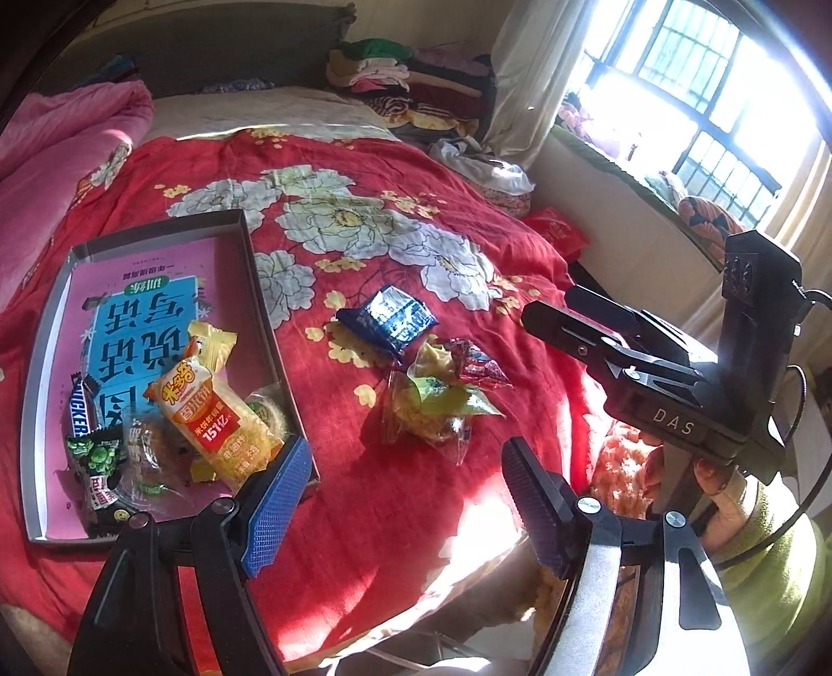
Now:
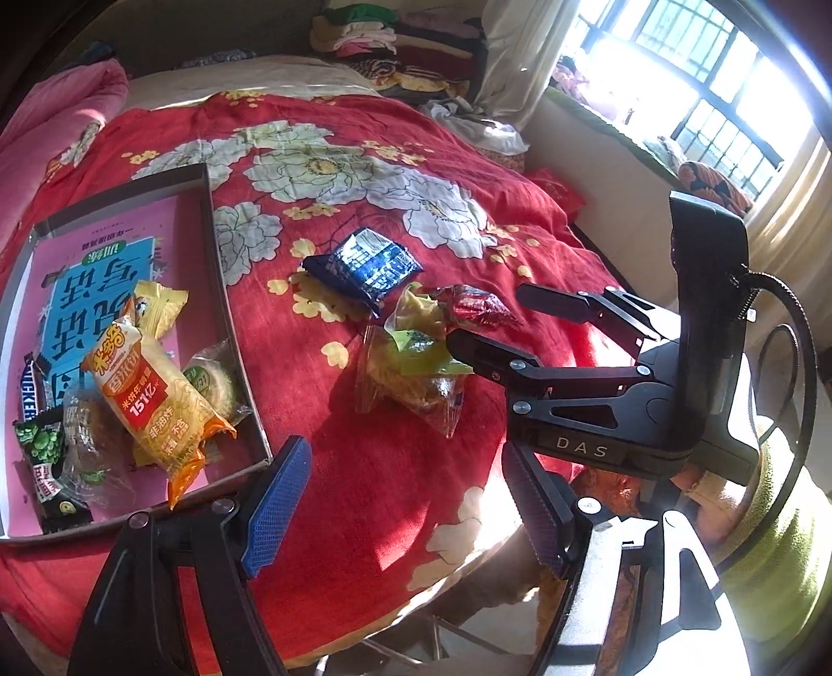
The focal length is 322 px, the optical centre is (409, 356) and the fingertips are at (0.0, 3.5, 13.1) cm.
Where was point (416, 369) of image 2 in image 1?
[434, 409]
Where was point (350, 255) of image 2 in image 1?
[378, 310]
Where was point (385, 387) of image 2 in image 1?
[407, 423]
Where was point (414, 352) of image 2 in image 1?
[432, 396]
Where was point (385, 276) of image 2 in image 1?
[407, 330]
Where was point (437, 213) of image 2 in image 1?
[450, 268]
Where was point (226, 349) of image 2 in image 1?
[279, 389]
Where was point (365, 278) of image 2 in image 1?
[390, 331]
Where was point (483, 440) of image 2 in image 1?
[486, 468]
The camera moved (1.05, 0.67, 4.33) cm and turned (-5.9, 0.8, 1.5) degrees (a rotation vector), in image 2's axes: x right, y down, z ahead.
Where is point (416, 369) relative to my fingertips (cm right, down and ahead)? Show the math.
In image 1: (434, 409)
Lens distortion: small
With the camera's turn undone = (434, 409) rotated by (5.9, -0.8, -1.5) degrees = (430, 375)
Shift in x = 430 − 416 = 14 px
Pixels from centre = 430 − 409 = 21 px
Depth = (focal length × move right − pixels from centre × move ahead) / shift = (322 × 1.05 − 21 × 4.33) / 14 = (338.1 − 90.93) / 14 = 247.17 / 14 = 17.7 cm
Right of the camera = (x − centre x) × depth / focal length = (416 − 409) × 17.7 / 322 = 0.4 cm
Down from the camera = (y − centre y) × depth / focal length = (369 − 356) × 17.7 / 322 = 0.7 cm
Offset = (right, down, depth) − fingertips = (0.4, 0.7, 17.7) − (0.0, 3.5, 13.1) = (0.4, -2.8, 4.6) cm
Between the fingers? no
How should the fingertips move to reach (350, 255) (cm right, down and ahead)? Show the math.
In image 1: (378, 310)
Lens distortion: too large to triangulate
Estimated depth ≈ 21.6 cm
Right of the camera ≈ -4.2 cm
Down from the camera ≈ -7.1 cm
Offset = (right, down, depth) − fingertips = (-4.2, -7.1, 21.6) − (0.0, 3.5, 13.1) = (-4.2, -10.6, 8.5) cm
Between the fingers? no
